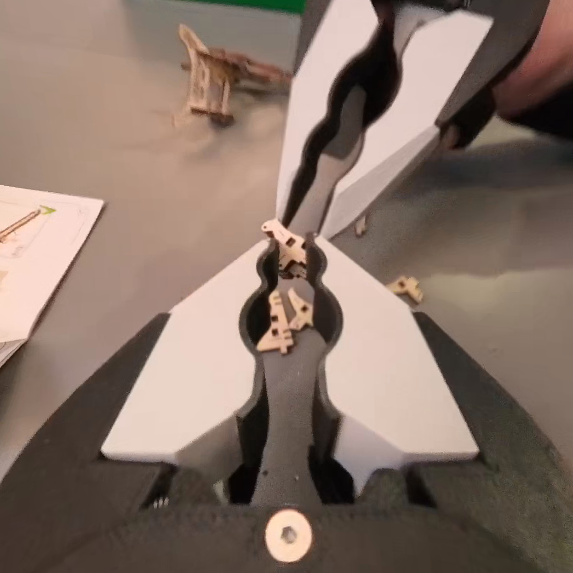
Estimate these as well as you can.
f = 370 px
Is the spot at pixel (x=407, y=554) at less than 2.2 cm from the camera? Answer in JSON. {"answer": false}
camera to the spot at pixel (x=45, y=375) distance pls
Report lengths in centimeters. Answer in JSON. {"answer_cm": 17.2}
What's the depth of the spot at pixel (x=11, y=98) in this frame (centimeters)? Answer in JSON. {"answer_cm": 26.7}
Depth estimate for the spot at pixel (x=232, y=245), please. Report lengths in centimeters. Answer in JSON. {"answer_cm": 21.4}
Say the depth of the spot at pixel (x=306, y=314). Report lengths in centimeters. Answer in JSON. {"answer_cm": 19.0}
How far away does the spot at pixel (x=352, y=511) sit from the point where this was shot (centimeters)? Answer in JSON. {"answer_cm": 5.2}
